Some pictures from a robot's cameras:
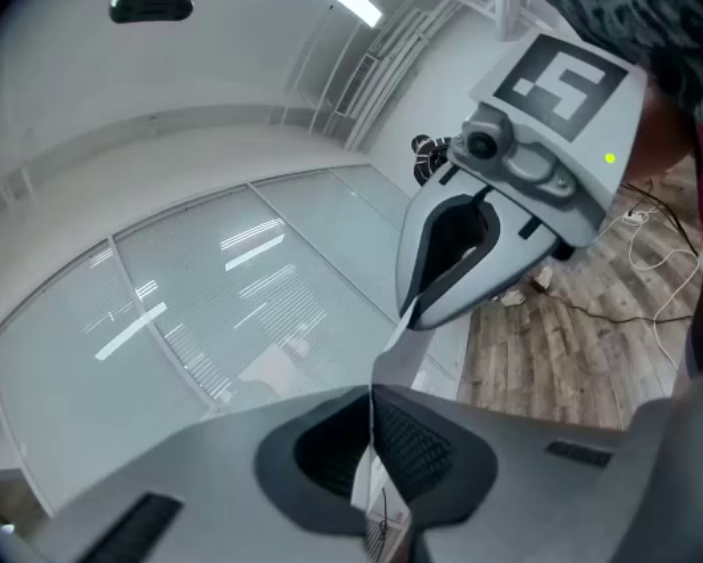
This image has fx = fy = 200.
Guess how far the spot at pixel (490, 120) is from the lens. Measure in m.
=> Roughly 0.078 metres
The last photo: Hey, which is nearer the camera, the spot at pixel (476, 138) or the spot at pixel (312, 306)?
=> The spot at pixel (476, 138)
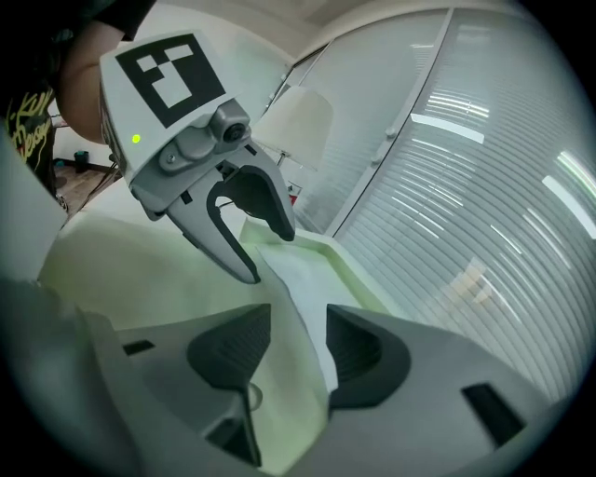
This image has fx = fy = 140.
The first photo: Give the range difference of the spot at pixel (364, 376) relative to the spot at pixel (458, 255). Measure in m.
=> Roughly 0.793 metres
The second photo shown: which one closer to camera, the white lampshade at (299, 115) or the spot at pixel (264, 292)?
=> The spot at pixel (264, 292)
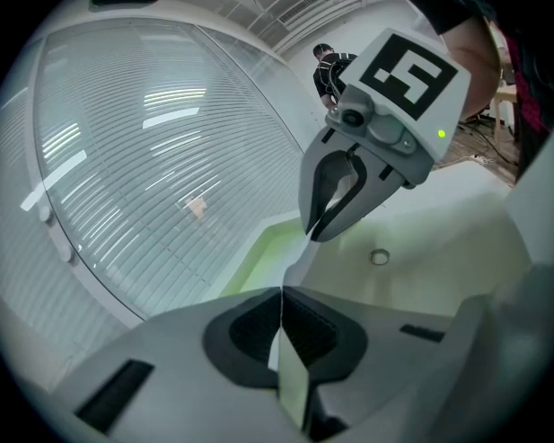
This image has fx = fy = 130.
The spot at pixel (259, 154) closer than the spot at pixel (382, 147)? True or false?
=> False
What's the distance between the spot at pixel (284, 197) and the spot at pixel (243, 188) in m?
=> Roughly 0.200 metres
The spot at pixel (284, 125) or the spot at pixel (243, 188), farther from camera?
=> The spot at pixel (284, 125)
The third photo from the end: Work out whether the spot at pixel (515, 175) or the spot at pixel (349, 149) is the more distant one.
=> The spot at pixel (349, 149)
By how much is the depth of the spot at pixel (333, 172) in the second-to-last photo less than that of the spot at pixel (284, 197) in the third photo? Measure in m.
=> 0.097 metres
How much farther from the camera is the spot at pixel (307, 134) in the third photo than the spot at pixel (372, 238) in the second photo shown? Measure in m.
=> 0.538 metres
